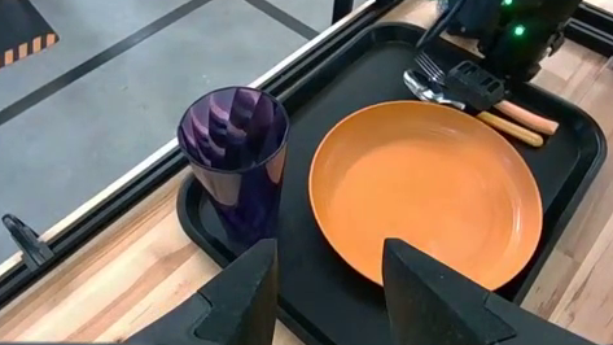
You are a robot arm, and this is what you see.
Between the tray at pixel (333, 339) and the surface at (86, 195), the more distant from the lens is the surface at (86, 195).
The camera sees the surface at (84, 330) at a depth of 40.1 cm.
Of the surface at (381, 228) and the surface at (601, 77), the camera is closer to the surface at (381, 228).
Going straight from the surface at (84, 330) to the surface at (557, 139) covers 60.1 cm.
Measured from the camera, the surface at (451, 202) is 48.8 cm away.
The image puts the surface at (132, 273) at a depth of 43.5 cm.
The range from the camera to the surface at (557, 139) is 55.4 cm.
